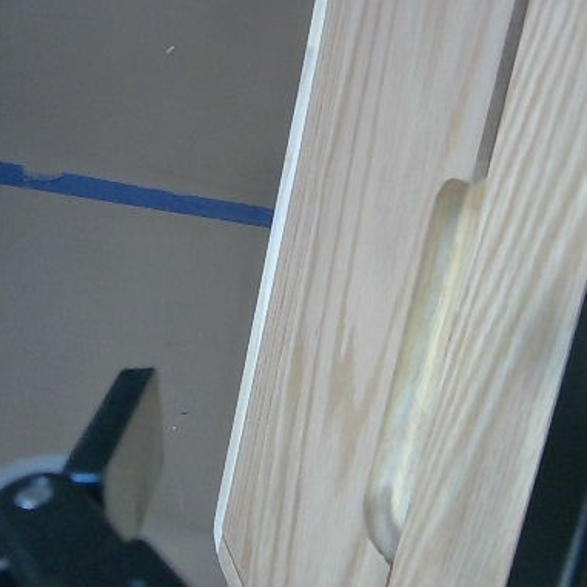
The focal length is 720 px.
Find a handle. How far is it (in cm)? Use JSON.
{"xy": [418, 379], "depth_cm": 23.0}
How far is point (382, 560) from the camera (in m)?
0.233
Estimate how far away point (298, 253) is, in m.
0.330
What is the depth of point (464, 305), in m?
0.207
